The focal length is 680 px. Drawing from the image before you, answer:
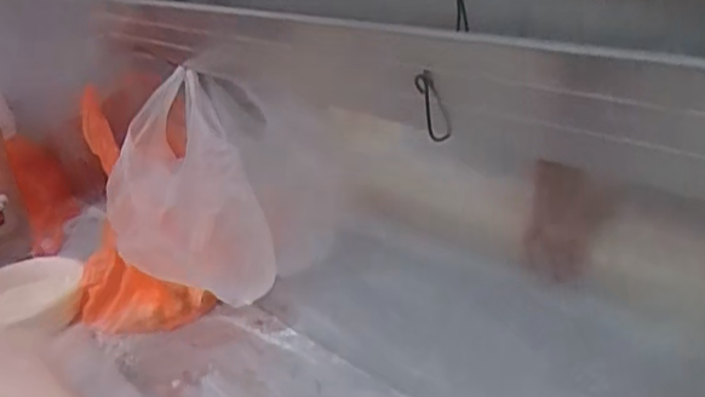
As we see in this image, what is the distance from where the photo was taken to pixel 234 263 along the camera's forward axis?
81.1 centimetres

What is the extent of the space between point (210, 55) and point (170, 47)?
0.276 feet

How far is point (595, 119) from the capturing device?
0.403 meters

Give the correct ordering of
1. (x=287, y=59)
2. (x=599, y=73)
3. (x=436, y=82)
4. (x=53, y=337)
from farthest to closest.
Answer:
(x=53, y=337) > (x=287, y=59) > (x=436, y=82) > (x=599, y=73)

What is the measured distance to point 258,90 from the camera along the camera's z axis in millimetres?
753

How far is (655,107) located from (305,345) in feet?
2.122

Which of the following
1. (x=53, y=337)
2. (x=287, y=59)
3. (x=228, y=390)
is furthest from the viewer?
(x=53, y=337)

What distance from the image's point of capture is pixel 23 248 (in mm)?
1245

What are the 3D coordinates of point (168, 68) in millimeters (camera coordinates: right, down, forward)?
(-217, -154, 802)

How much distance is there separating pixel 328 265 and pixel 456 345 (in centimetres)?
25.6

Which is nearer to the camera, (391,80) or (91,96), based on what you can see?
(391,80)

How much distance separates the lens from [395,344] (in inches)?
32.60

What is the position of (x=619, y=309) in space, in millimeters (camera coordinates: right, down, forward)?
(277, 115, 703)

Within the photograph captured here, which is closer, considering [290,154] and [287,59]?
[287,59]

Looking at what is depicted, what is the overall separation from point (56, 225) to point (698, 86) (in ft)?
4.104

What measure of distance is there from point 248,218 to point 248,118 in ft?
0.468

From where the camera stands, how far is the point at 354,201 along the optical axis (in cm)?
105.0

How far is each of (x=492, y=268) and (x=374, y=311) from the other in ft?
0.531

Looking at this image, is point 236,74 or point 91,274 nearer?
point 236,74

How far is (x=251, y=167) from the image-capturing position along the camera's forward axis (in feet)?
2.913

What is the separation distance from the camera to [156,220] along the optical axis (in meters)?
0.814

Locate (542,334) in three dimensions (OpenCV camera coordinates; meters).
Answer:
(0.210, 0.151, 0.753)

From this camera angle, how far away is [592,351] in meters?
0.709
